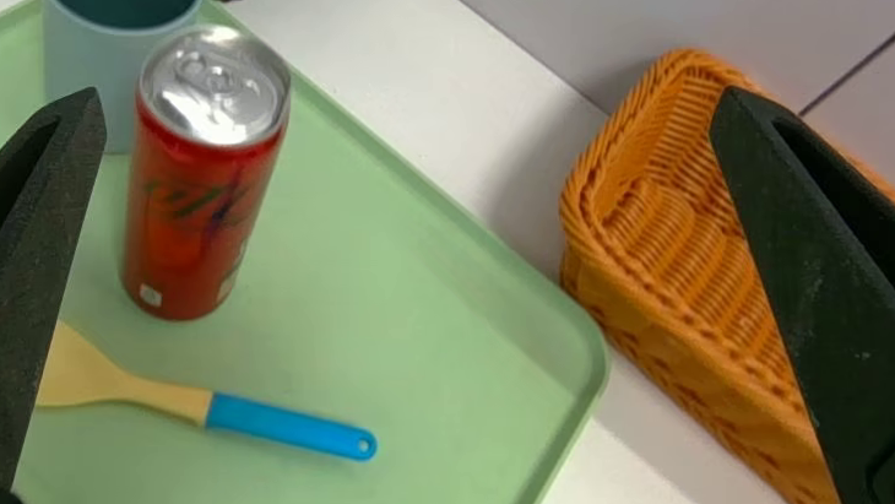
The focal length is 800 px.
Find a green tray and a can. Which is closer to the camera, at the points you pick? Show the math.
Green tray: at (392, 328), depth: about 41.5 cm
Can: at (212, 101), depth: about 28.1 cm
Compare the depths: 28.1 < 41.5
Closer: can
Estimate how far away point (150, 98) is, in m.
0.276
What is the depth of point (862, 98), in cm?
45.1
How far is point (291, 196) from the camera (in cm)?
44.5
